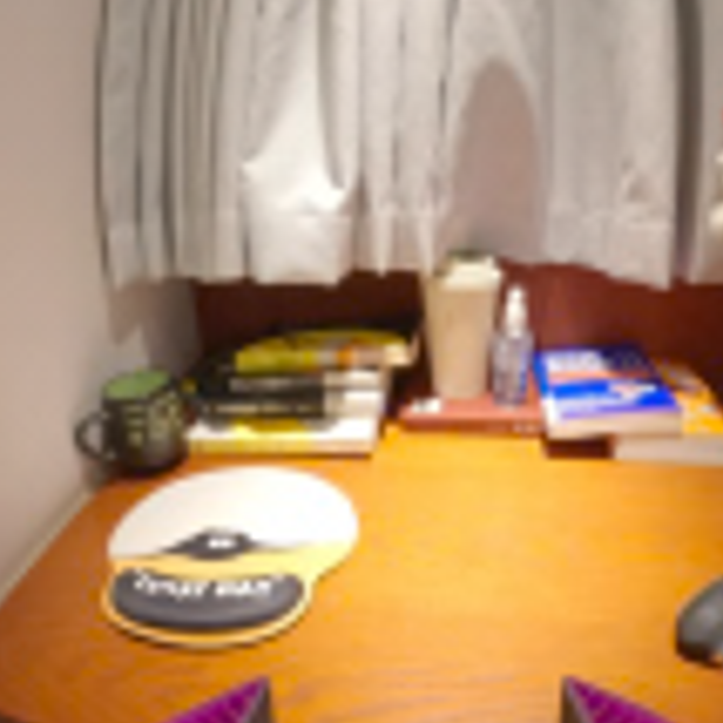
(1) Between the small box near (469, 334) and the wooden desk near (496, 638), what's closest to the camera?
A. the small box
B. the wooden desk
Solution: B. the wooden desk
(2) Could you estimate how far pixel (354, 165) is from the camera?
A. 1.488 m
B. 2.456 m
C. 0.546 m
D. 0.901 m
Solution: C. 0.546 m
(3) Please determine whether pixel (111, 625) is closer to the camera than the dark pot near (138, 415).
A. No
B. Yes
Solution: B. Yes
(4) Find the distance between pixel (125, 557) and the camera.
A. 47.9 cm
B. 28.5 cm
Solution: A. 47.9 cm
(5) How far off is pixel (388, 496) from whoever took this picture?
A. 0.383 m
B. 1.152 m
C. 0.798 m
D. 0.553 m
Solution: D. 0.553 m
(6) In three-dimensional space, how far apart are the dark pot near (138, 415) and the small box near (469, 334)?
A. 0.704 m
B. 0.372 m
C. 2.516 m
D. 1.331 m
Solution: B. 0.372 m
